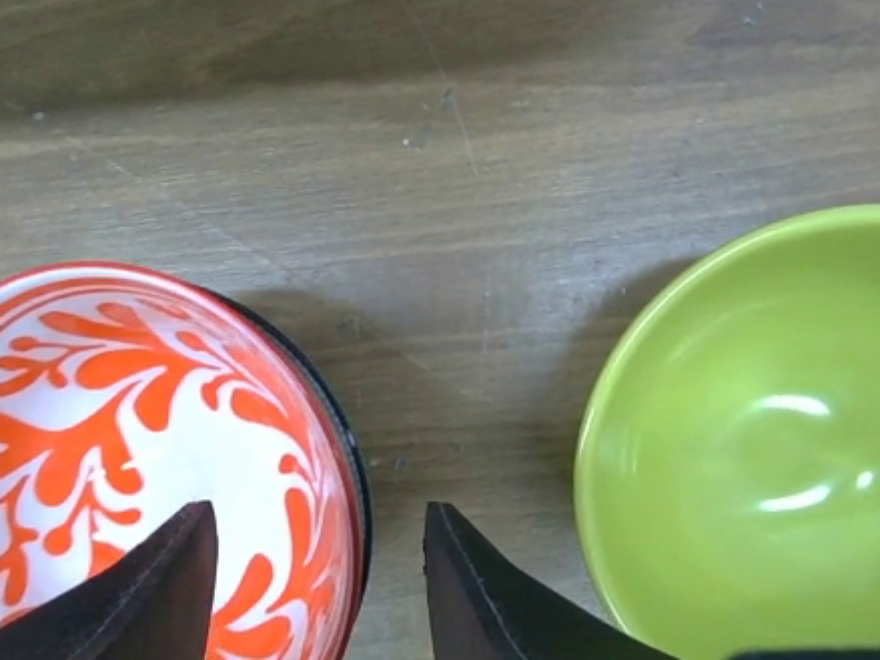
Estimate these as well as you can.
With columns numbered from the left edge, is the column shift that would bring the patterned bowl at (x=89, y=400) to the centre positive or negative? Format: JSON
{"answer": "positive"}
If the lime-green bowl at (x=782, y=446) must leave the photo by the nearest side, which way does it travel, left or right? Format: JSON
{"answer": "right"}
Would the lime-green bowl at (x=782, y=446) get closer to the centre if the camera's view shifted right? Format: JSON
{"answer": "yes"}
